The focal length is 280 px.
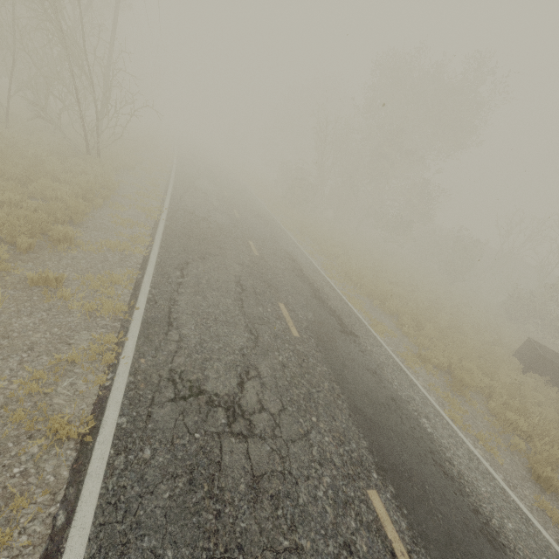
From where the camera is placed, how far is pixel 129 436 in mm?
3531

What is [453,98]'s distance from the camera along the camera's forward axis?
2502 cm

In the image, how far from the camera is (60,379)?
3.96 metres

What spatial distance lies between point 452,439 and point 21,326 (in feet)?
28.1

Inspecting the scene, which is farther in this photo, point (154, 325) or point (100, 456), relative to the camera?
point (154, 325)

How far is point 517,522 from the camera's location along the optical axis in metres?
4.86

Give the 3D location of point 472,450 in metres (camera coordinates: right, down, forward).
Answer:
(4.24, 3.76, 6.16)

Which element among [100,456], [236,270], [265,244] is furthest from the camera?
[265,244]

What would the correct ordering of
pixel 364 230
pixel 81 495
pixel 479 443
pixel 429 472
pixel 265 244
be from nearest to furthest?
pixel 81 495
pixel 429 472
pixel 479 443
pixel 265 244
pixel 364 230

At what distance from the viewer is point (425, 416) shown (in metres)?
6.47

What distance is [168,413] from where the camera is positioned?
3971mm

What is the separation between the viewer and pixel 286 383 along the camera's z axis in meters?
5.39

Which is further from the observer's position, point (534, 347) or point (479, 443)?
point (534, 347)

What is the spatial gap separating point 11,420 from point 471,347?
14.0 meters

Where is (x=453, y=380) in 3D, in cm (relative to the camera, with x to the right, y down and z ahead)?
(552, 319, 885)

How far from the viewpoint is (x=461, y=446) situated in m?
6.08

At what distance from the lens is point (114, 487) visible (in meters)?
3.02

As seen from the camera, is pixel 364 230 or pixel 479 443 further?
pixel 364 230

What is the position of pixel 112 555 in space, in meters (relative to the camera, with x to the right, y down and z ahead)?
(-1.54, 2.55, 2.58)

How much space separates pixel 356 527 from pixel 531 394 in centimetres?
1102

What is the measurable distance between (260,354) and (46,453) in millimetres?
3532

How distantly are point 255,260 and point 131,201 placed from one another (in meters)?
5.85

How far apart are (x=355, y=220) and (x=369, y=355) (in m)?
32.1
